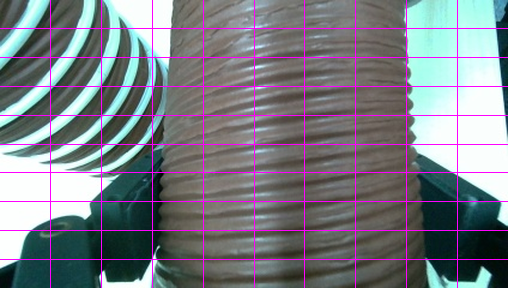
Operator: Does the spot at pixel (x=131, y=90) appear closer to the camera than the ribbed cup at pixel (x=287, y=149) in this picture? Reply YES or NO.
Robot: NO
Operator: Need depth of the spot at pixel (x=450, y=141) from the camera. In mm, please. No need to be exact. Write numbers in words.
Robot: one hundred forty-six millimetres
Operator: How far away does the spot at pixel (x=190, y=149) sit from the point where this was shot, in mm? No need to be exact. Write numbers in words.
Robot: sixty-three millimetres
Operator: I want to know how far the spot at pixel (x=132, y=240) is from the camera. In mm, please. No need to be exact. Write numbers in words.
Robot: sixty-five millimetres
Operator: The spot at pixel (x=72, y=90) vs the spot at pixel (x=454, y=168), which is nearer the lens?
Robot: the spot at pixel (x=72, y=90)
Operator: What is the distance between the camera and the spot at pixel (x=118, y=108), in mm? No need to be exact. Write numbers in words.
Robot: one hundred fourteen millimetres
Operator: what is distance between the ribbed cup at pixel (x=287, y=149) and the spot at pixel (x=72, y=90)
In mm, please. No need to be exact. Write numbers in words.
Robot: eighty-nine millimetres
